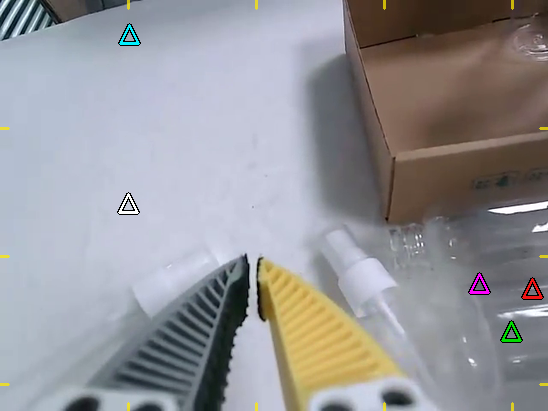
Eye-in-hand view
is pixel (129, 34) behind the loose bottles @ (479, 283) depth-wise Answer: Yes
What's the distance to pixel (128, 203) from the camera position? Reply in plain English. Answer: The camera's distance to pixel (128, 203) comes out to 23.2 centimeters.
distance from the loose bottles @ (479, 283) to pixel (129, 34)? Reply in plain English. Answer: The vector from the loose bottles @ (479, 283) to pixel (129, 34) has a length of 31.1 centimeters.
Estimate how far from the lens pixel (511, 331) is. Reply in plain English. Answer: In this image, the depth of pixel (511, 331) is roughly 15.4 centimeters.
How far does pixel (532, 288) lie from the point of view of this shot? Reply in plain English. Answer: In camera coordinates, pixel (532, 288) has a depth of 16.0 centimeters.
